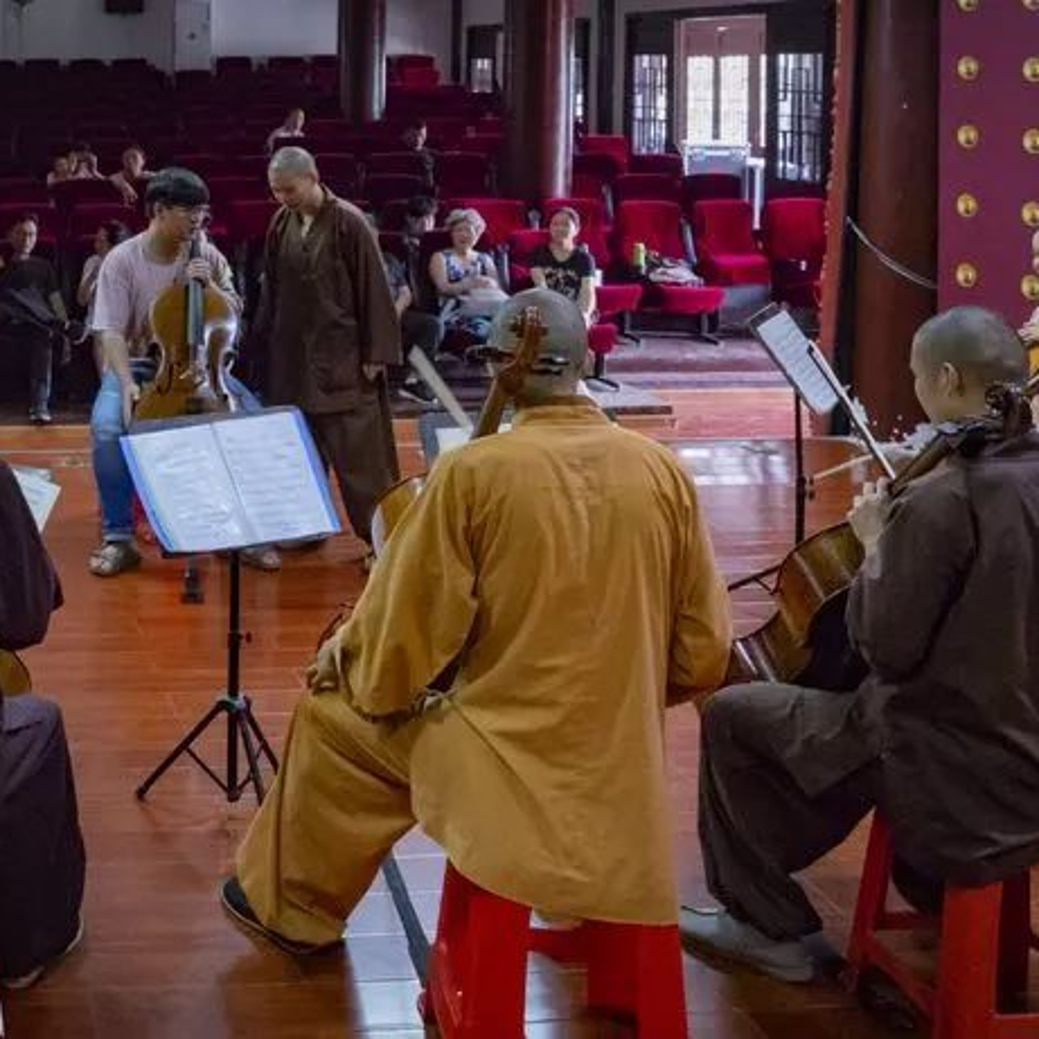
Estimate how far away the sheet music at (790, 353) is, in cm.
535.5
